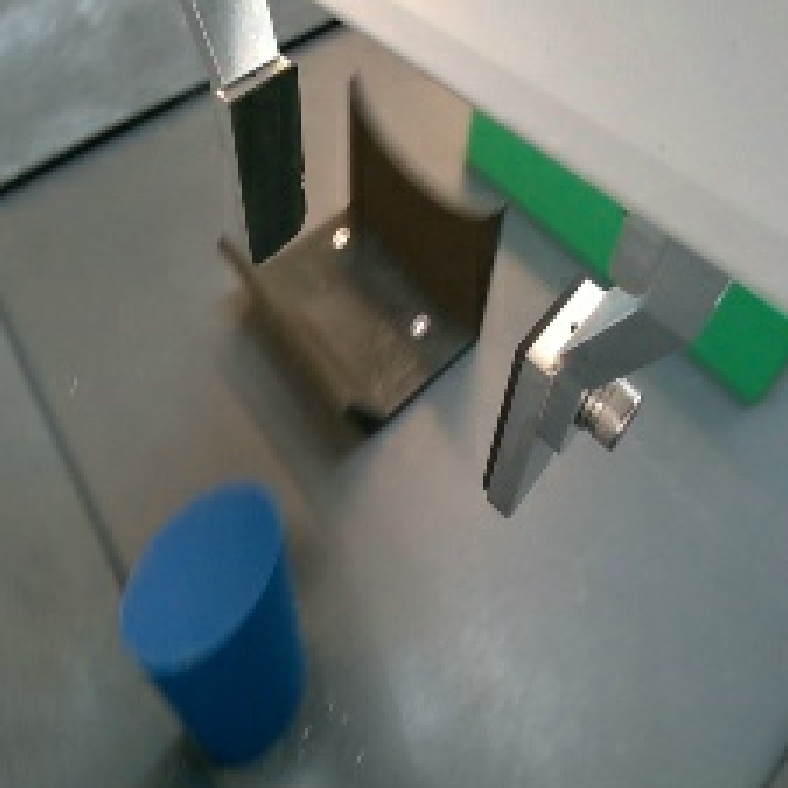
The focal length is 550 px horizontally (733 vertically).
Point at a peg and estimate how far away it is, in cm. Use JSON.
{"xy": [211, 621], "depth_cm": 15.5}
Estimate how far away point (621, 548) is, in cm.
27.4
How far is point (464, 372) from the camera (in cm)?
32.3
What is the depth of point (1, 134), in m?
0.390
